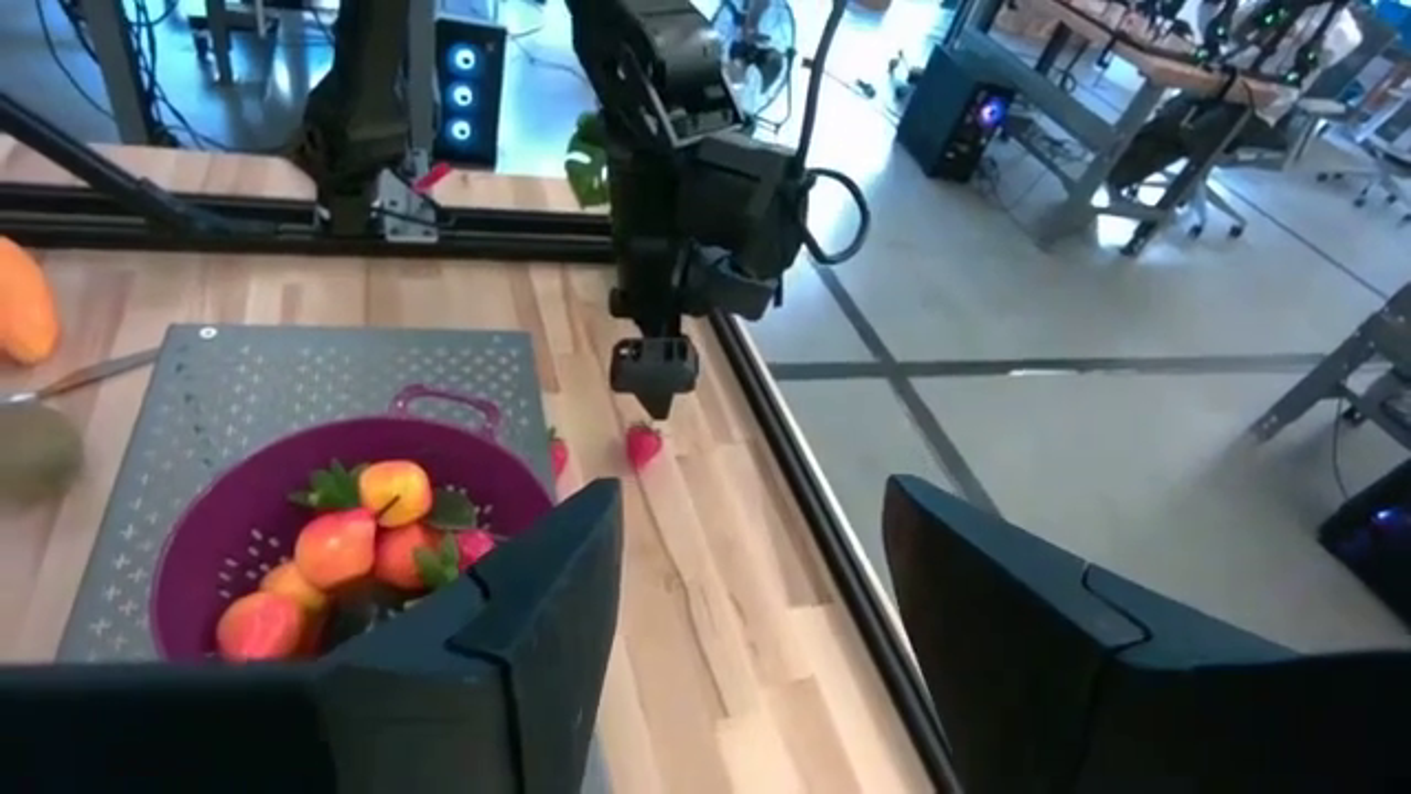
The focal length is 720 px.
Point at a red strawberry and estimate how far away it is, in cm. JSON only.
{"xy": [644, 440], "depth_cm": 62.0}
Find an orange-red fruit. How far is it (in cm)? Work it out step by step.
Position in the image: (393, 484)
Endpoints: (360, 501), (428, 484)
Apparent span = √((428 − 360)² + (501 − 484)²) = 70 px
Actual span ≈ 2.9 cm
Distance = focal length × actual span / apparent span = 720 × 2.9 / 70 = 29.8 cm
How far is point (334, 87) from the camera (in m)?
0.61
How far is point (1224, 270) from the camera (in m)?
3.77
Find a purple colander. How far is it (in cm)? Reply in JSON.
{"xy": [237, 528], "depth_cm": 30.3}
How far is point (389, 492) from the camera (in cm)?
30.6
